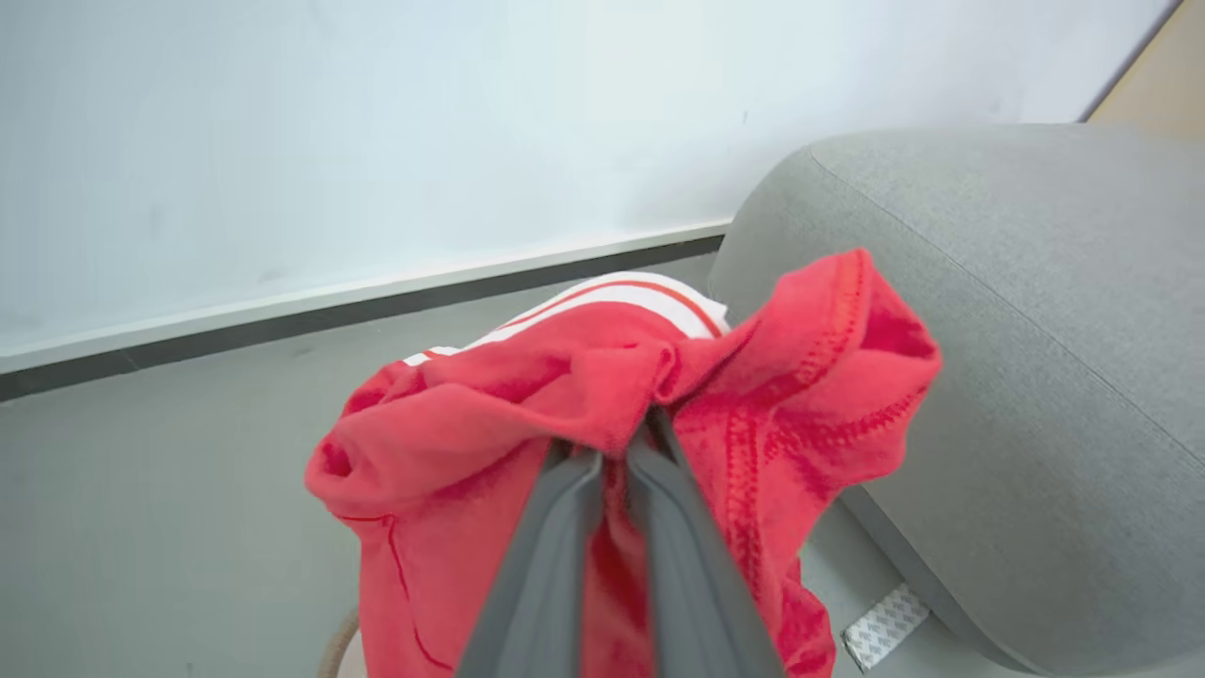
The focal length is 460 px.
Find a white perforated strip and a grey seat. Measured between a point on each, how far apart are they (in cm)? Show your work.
White perforated strip: at (880, 625), depth ≈ 49.8 cm
Grey seat: at (1036, 330), depth ≈ 34.6 cm
Offset in the image plane ≈ 32.1 cm
Depth offset = 49.8 - 34.6 = 15.2 cm
Distance = √(offset in the image plane² + depth offset²) = √(32.1² + 15.2²) = 35.5 cm
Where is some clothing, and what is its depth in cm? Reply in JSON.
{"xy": [772, 395], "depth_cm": 9.8}
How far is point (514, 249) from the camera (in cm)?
69.7
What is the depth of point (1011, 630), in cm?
38.3
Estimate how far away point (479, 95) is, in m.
0.52
